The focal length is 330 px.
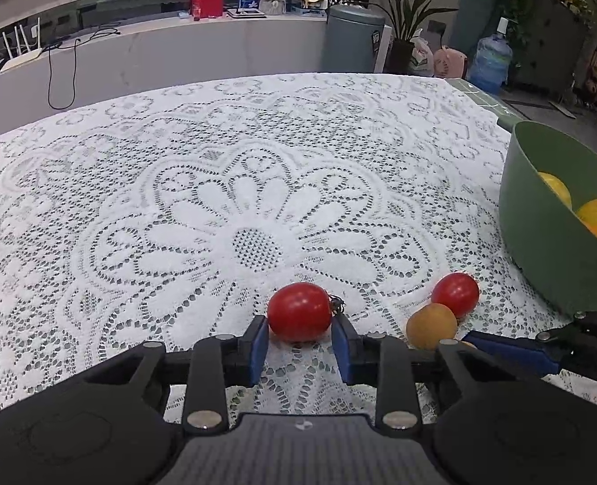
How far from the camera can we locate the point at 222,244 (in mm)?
208

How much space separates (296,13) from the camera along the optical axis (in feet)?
4.40

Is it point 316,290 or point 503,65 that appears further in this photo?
point 503,65

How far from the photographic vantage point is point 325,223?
0.23 m

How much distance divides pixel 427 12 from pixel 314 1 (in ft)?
1.99

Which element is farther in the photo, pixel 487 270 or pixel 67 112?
pixel 67 112

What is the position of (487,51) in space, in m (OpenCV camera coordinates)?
(1.290, -1.315, 1.734)

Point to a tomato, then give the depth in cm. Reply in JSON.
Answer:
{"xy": [300, 312], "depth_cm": 14.7}

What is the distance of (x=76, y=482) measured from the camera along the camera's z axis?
3.6cm

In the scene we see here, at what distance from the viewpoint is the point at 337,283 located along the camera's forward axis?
7.80 inches

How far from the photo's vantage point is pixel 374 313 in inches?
7.31

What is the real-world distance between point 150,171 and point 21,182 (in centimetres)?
14.3

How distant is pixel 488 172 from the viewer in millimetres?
312

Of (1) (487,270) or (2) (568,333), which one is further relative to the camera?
(1) (487,270)

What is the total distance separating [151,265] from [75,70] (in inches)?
53.37

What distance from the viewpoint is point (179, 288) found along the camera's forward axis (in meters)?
0.18

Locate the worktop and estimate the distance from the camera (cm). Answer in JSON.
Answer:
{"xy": [123, 213], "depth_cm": 21.9}

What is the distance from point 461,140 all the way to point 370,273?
0.839ft

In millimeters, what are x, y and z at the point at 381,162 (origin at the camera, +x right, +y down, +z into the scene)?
(76, -73, 293)
